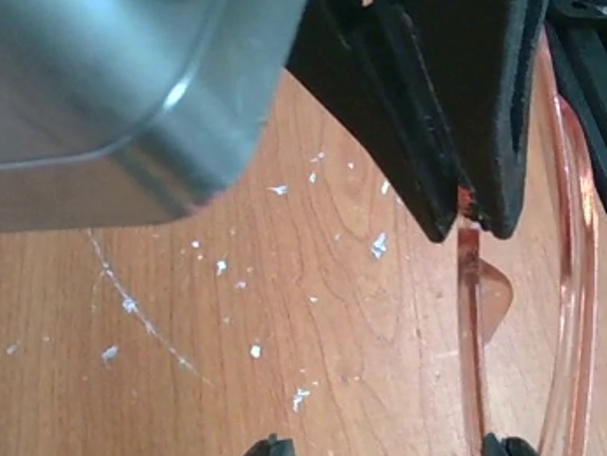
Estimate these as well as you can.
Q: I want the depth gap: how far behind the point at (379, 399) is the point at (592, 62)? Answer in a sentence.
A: It's 121 millimetres deeper.
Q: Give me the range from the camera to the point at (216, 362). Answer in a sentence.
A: I'd say 278 millimetres.
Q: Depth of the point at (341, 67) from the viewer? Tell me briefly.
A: 110 millimetres.
